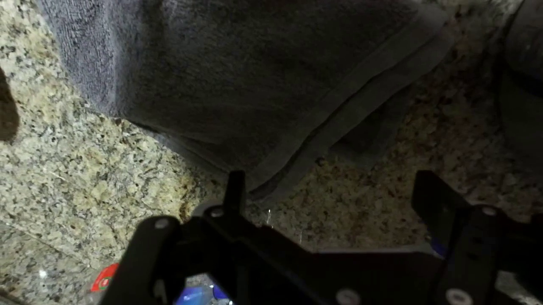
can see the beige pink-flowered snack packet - No.
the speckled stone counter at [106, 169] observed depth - 36 cm.
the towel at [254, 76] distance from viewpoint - 24 cm.
